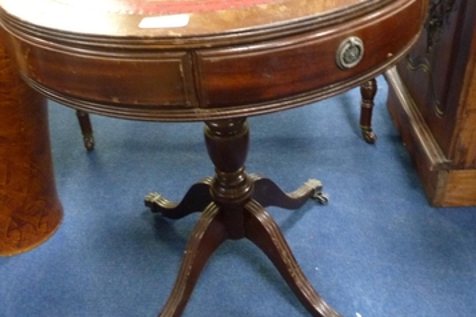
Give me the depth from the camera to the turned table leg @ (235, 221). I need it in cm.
119.6 centimetres
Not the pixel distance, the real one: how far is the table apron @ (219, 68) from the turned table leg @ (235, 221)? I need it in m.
0.530 metres
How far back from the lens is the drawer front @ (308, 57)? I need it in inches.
29.0 inches
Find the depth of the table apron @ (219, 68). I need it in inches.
28.4 inches
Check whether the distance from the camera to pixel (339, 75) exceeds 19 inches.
Yes
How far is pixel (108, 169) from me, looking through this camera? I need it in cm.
163.9 centimetres
